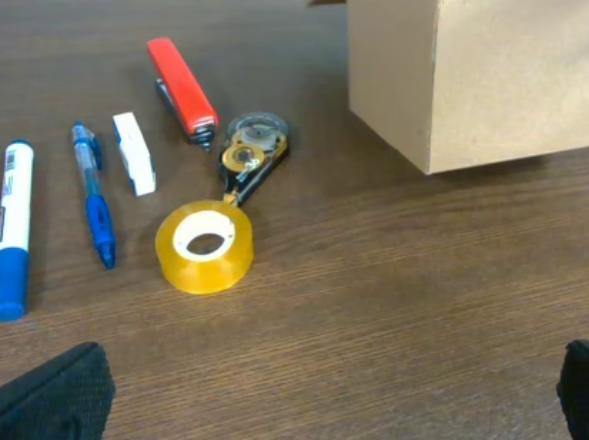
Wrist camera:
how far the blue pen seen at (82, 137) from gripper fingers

I estimate 12.0 in.

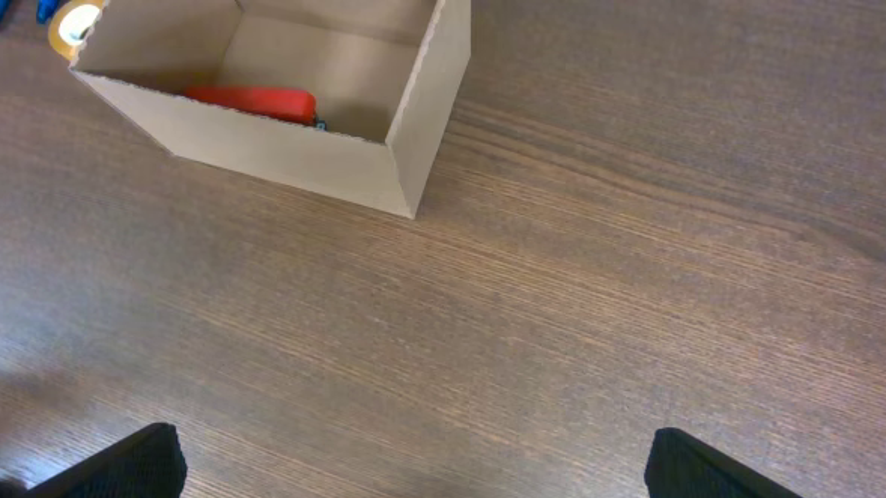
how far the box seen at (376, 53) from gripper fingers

I estimate 13.3 in.

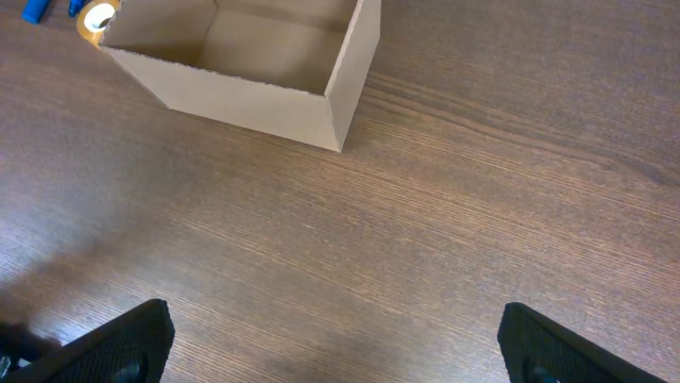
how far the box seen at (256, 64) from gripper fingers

I estimate 13.1 in.

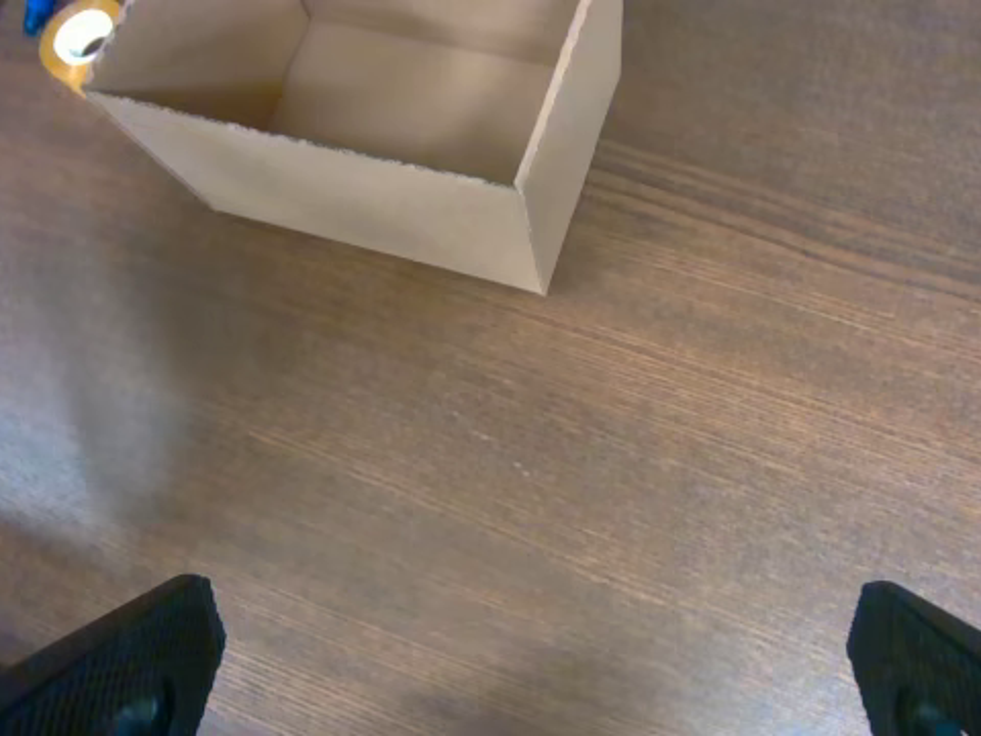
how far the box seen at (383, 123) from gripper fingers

I estimate 13.1 in.

